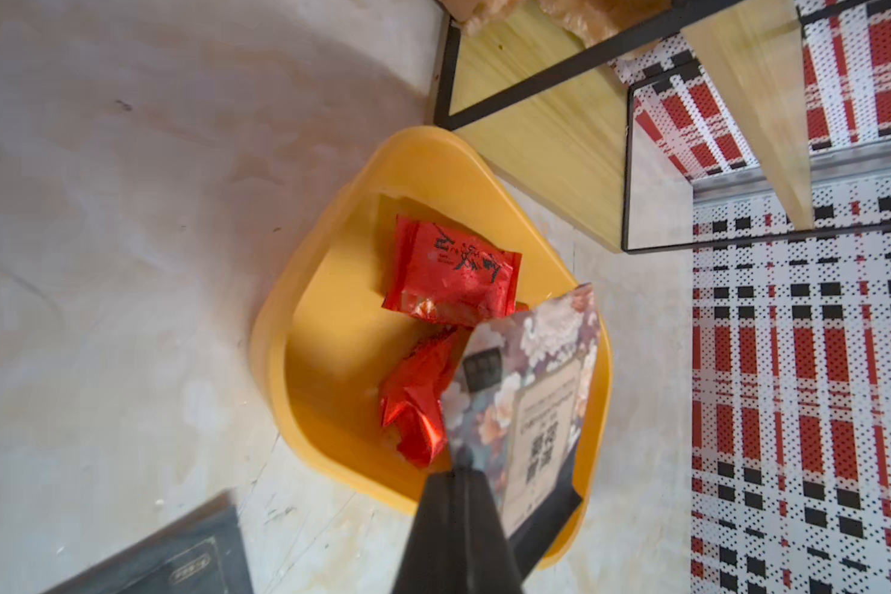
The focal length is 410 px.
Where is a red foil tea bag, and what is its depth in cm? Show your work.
Position in the image: (456, 278)
Edge pixels: (446, 323), (461, 231)
Span in the image = √((461 − 446)² + (323 − 231)²) = 93 px
Real span ≈ 5.5 cm
Depth = focal length × real span ÷ span in the image = 410 × 5.5 ÷ 93 = 24.2 cm
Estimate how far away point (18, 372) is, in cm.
14.6
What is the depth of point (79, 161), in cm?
16.1
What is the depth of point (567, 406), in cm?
13.0
